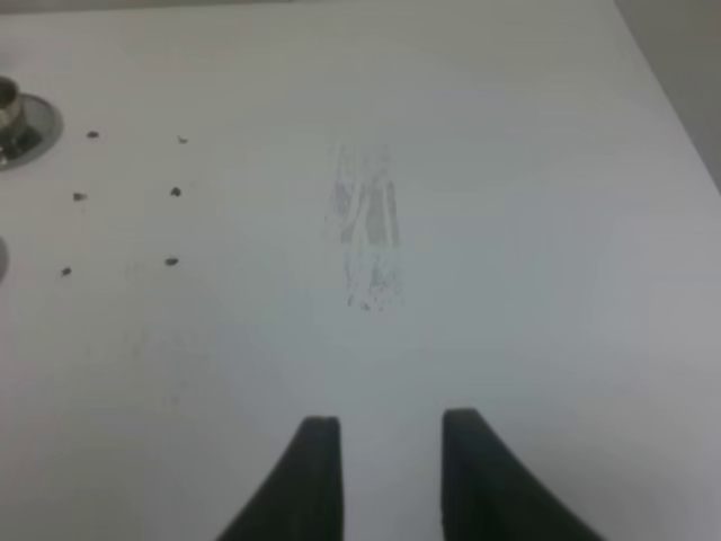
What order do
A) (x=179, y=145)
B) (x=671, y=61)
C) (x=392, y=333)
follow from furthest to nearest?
(x=671, y=61)
(x=179, y=145)
(x=392, y=333)

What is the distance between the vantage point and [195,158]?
20.86 inches

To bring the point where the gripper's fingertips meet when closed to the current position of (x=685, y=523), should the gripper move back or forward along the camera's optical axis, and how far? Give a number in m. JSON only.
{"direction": "back", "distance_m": 0.019}

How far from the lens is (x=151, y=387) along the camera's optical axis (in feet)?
1.320

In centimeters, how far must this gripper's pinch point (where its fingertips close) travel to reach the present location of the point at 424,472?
26.1

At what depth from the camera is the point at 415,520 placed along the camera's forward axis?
0.351 m

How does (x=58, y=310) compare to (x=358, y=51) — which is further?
(x=358, y=51)

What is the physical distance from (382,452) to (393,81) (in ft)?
1.126

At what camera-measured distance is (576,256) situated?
1.520 ft

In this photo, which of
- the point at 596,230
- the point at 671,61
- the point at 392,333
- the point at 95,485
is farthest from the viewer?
the point at 671,61

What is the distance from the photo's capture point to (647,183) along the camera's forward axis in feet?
1.666

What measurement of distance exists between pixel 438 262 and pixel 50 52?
1.373 feet

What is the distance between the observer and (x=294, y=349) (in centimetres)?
41.8

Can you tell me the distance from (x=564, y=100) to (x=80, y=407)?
1.434 ft

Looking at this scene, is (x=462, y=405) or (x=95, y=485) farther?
(x=462, y=405)

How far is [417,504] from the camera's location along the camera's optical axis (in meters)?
0.356

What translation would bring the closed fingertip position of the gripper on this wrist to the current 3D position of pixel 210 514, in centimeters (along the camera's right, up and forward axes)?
(-8.1, -9.3, 23.4)

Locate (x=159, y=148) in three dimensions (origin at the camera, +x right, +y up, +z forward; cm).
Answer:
(-15.7, 10.0, 53.8)

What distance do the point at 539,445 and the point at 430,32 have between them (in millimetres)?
416

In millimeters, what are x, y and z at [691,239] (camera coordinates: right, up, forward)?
(229, 25, 472)

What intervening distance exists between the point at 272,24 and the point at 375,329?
0.365 metres

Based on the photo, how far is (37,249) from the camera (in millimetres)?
471

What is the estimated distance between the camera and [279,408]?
1.288ft

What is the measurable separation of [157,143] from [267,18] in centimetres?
19.6

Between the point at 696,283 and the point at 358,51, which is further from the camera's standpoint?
the point at 358,51

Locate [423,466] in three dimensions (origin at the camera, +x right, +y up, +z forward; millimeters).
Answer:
(35, -103, 369)

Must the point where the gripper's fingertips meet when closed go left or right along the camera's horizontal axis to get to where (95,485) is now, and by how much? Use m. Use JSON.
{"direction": "left", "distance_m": 0.042}
